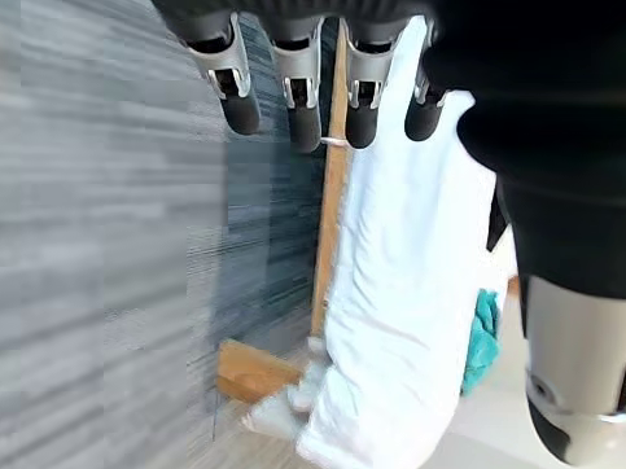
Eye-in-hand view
### For this image, is the camera closer to point (296, 294) or not, when compared with point (406, 228)?
No

### How much distance separates the camera from point (149, 40)? Tell me briefly.
Looks like 68.6cm.

### Is point (447, 394) or is point (38, 33) the farther one from the camera? Answer in a sentence.
Point (447, 394) is further.

### Kindly provide the distance between point (149, 40) and point (38, 33). Tell me briefly.
~15.8cm

### Please verify whether the lens is less than 170cm from point (79, 459).
Yes

### What distance separates point (158, 1) from the camera? Answer in a sentence.
That's 8.3cm.

### In three-dimensional space, how far apart are point (406, 228) and point (447, 394)? Tell me briefly.
Close to 30.2cm.

